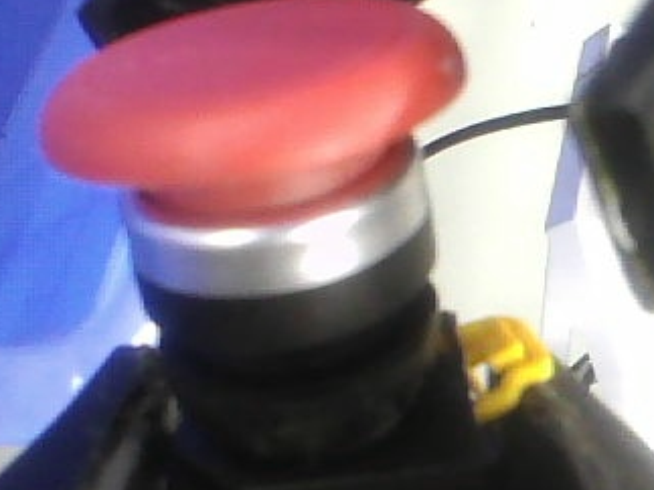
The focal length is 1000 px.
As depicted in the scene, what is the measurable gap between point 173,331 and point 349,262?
0.019 metres

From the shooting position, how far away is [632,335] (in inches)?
19.11

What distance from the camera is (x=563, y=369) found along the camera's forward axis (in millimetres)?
110

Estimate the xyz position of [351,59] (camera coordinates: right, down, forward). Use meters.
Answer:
(0.002, -0.016, 0.086)

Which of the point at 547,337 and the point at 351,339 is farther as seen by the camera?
the point at 547,337

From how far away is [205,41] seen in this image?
98 millimetres

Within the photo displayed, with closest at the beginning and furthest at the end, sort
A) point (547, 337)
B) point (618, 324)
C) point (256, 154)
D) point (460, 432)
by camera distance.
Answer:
point (256, 154), point (460, 432), point (618, 324), point (547, 337)

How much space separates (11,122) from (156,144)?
0.889ft

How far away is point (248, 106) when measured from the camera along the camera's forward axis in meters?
0.081

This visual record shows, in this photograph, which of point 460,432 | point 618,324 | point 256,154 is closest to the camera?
point 256,154

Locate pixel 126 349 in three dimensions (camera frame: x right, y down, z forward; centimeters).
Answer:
(-2.3, 1.2, 11.7)

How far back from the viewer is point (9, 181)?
31.0 cm

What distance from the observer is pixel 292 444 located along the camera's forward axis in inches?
3.89

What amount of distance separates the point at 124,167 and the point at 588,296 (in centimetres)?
42.1

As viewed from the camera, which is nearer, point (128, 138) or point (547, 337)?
point (128, 138)

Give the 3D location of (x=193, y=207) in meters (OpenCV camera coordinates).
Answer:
(-0.012, -0.003, 0.088)

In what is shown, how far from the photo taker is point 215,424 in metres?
0.100

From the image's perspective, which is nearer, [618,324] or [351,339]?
[351,339]

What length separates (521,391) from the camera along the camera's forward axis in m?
0.107

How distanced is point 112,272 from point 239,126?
97 mm

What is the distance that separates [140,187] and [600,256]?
411 mm

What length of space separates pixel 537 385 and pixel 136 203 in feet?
0.151

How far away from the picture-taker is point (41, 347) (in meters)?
0.164
